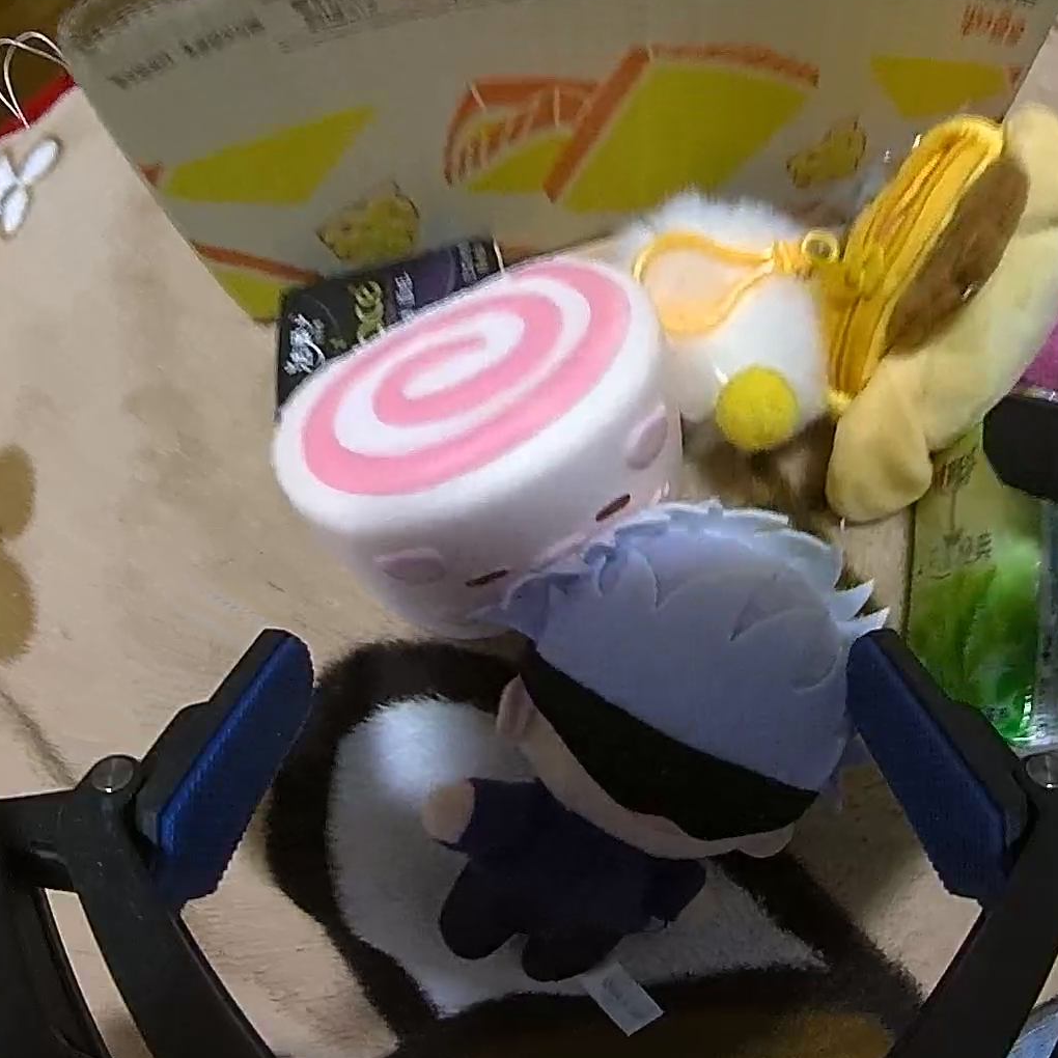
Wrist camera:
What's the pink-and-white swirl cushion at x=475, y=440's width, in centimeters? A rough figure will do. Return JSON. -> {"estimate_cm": 7}
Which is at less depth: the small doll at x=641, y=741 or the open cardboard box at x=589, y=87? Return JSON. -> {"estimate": "small doll"}
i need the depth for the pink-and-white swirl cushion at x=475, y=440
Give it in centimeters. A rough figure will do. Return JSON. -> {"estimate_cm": 10}
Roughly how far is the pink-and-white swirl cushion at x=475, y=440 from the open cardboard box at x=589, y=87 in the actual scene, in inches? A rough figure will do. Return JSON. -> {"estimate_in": 3}
